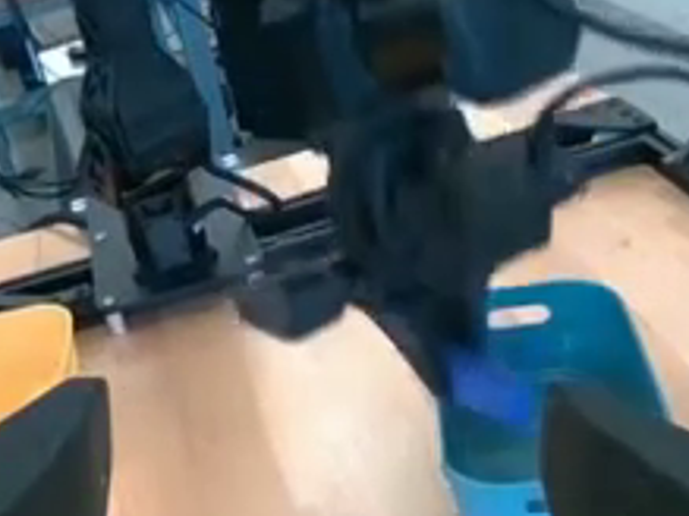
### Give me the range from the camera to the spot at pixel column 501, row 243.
About 454 millimeters from the camera.

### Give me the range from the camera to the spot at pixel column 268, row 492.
About 557 millimeters from the camera.

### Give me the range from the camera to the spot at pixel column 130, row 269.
About 745 millimeters from the camera.

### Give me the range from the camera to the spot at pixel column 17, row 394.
About 651 millimeters from the camera.

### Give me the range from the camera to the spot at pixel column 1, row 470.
About 79 millimeters from the camera.

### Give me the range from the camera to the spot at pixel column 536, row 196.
About 454 millimeters from the camera.

